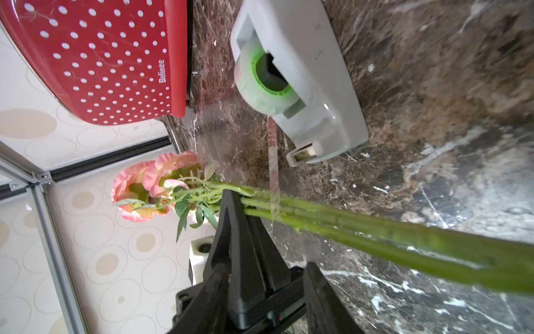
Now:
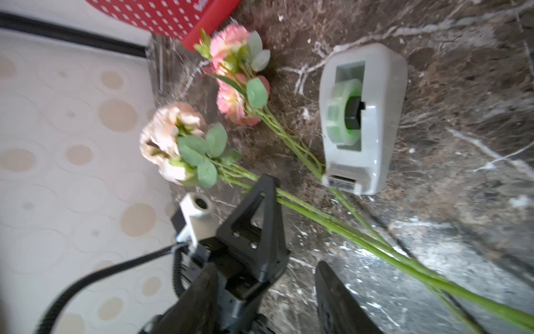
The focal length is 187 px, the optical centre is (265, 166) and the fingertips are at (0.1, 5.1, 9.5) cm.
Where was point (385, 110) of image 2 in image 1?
[291, 42]
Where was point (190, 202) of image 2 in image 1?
[192, 251]
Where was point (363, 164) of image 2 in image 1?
[321, 118]
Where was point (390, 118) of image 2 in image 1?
[313, 49]
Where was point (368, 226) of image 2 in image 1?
[381, 191]
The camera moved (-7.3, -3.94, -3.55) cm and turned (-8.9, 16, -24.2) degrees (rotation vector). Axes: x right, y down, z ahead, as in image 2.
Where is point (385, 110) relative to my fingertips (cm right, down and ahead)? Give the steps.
In image 1: (291, 42)
Lens distortion: small
Corrected for the turn = (291, 42) rotated by (8.9, -16, 24.2) degrees = (299, 15)
Disparity in y = 15 - 110 = -95 px
Pixels from centre = 15 - 166 = -151 px
Depth = (focal length * move down - pixels from centre * move ahead) / disparity = (187 * (-3.94) - (-151) * (-3.55)) / (-95) = (-736.78 - 536.05) / (-95) = -1272.83 / (-95) = 13.4 cm
Right of the camera ~ 8.6 cm
Down from the camera ~ -3.7 cm
Offset = (right, down, depth) - fingertips = (8.6, -3.7, 13.4) - (0.1, 5.1, 9.5) = (8.5, -8.8, 3.9) cm
Between the fingers? no
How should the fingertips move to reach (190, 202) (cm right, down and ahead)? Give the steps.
In image 1: (192, 251)
Lens distortion: small
Corrected for the turn = (192, 251) rotated by (8.9, -16, 24.2) degrees = (101, 178)
Disparity in x = 101 - 190 = -89 px
Pixels from centre = 101 - 265 = -164 px
Depth = (focal length * move right - pixels from centre * move ahead) / disparity = (187 * (-7.3) - (-164) * (-3.55)) / (-89) = (-1365.1 - 582.2) / (-89) = -1947.3 / (-89) = 21.9 cm
Right of the camera ~ -8.8 cm
Down from the camera ~ 3.9 cm
Offset = (right, down, depth) - fingertips = (-8.8, 3.9, 21.9) - (0.1, 5.1, 9.5) = (-8.9, -1.2, 12.4) cm
Between the fingers? no
